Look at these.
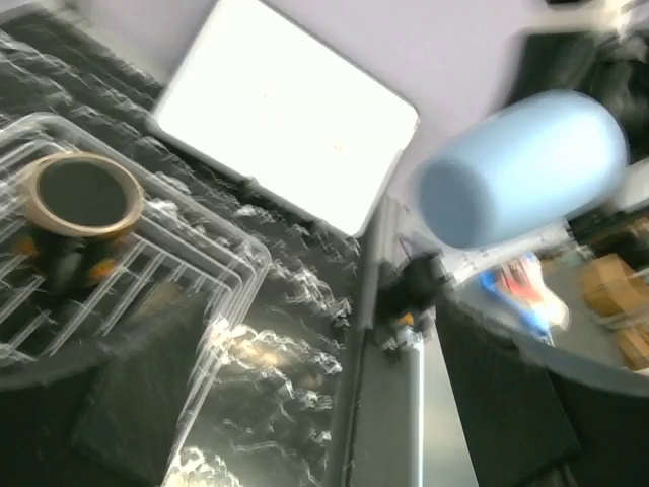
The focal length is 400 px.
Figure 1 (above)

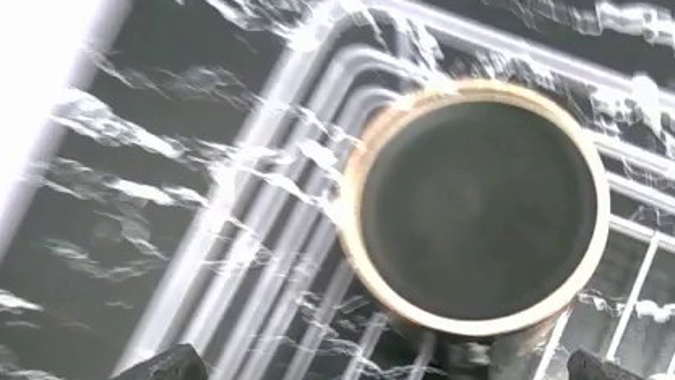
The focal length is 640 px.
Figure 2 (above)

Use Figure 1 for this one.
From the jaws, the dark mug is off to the left as seen in the photo.
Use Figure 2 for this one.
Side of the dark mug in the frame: right.
